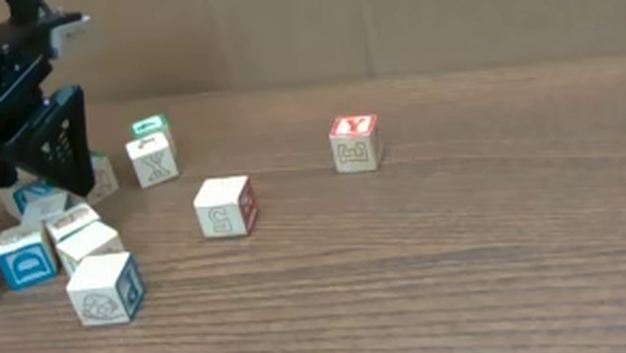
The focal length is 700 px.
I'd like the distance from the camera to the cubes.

Approx. 15.5 inches

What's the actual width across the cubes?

Approx. 1.6 inches

